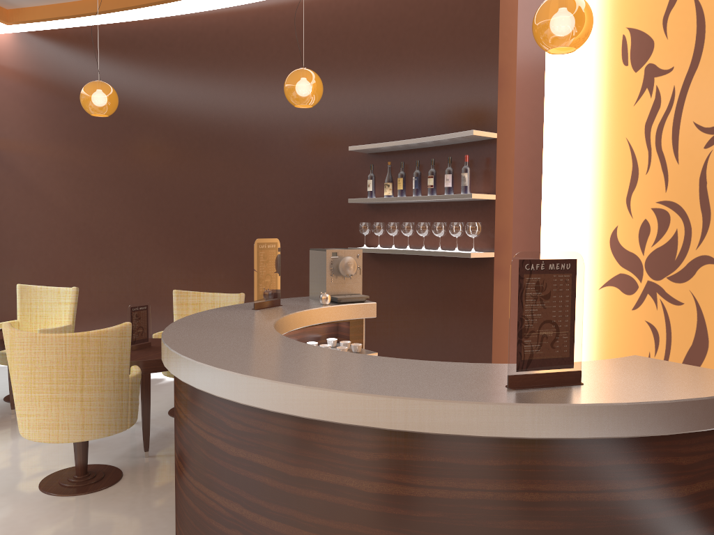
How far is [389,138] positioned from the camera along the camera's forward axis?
17.4ft

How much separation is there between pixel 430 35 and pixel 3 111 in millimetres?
5251

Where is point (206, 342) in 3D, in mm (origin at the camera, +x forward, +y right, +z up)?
(2574, -628, -312)

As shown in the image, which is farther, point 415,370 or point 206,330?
point 206,330

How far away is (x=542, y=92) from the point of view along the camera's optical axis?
5.72 meters

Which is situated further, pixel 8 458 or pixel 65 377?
pixel 8 458

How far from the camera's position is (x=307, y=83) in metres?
4.55

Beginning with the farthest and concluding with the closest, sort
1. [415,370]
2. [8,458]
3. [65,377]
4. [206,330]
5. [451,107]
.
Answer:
1. [451,107]
2. [8,458]
3. [65,377]
4. [206,330]
5. [415,370]

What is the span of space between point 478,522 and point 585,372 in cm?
64

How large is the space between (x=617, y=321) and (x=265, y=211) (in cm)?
341

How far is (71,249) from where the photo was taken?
7.10 meters

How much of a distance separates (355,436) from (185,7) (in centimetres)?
592

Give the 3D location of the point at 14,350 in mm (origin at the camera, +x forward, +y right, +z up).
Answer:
(3466, -1917, -467)

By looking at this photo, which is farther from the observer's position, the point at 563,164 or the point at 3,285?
the point at 3,285

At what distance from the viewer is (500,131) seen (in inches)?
178

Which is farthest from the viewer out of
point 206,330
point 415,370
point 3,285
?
point 3,285

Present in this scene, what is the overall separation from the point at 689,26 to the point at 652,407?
324 cm

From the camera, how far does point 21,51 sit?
7.12 metres

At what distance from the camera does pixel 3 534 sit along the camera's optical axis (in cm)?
316

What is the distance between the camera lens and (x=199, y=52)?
6423 mm

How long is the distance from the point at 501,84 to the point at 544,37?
138 centimetres

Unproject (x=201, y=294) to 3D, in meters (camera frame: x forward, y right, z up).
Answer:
(5.59, -1.41, -0.24)

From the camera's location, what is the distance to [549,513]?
1777 mm
